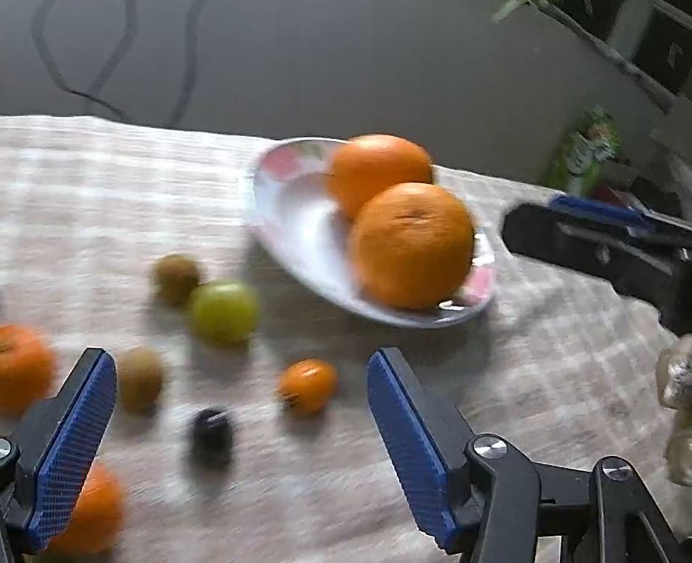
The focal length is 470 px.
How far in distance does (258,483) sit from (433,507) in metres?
0.128

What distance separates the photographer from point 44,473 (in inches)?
2.55

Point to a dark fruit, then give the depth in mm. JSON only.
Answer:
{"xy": [214, 432], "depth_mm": 176}

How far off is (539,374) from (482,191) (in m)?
0.226

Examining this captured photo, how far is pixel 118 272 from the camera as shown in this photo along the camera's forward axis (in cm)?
23.3

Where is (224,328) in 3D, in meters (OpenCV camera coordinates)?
(-0.058, 0.023, 0.219)

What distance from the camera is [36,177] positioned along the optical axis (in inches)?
9.88

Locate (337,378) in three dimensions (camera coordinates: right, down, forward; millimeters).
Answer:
(-4, 51, 245)

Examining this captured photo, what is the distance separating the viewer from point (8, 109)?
0.486 m

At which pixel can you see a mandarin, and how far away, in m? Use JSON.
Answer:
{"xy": [11, 365], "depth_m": 0.147}

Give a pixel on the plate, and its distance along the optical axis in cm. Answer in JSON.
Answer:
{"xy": [297, 231], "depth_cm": 29.9}

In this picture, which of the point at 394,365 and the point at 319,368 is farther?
the point at 319,368

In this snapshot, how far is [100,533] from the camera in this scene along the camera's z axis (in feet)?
0.412

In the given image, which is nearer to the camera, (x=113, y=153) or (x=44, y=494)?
(x=44, y=494)

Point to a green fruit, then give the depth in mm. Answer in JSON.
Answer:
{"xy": [225, 311], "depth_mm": 218}

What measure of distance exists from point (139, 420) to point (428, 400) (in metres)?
0.140

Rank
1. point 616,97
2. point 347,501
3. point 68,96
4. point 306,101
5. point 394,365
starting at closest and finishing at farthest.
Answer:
point 394,365, point 347,501, point 68,96, point 306,101, point 616,97

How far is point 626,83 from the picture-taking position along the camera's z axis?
34.40 inches

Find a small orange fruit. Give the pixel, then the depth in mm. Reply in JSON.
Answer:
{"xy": [309, 387], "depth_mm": 212}

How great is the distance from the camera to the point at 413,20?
0.623 metres

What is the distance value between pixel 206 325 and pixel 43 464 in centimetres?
15.2

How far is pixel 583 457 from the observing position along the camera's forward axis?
10.46 inches
